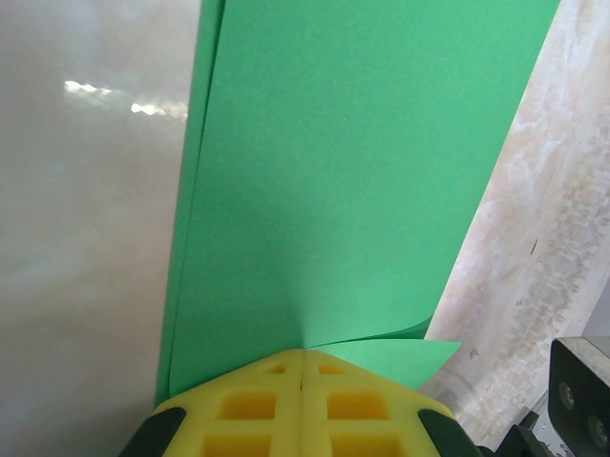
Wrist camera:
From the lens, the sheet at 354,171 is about 82 millimetres away.
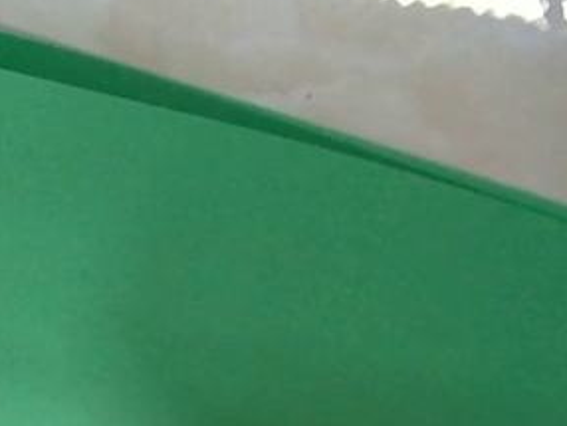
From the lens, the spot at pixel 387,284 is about 68 millimetres away.
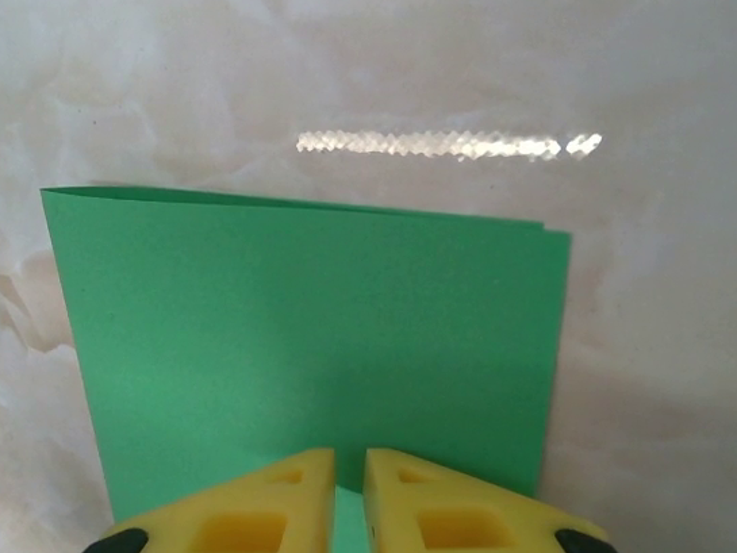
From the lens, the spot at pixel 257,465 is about 105 millimetres away.
